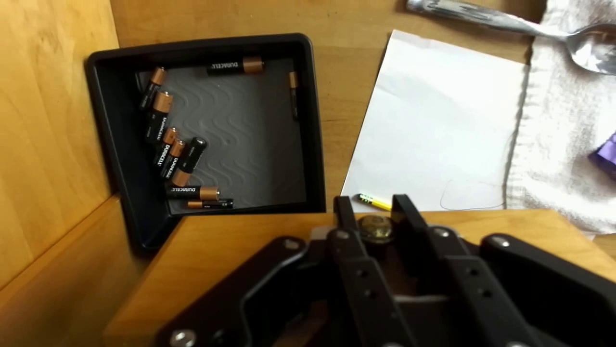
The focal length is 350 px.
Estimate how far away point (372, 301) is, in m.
0.086
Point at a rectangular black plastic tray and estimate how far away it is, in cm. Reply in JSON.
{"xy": [262, 159], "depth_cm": 33.2}
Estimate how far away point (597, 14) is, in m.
0.282
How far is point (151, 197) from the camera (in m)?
0.321
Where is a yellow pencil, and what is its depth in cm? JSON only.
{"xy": [366, 199], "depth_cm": 36.3}
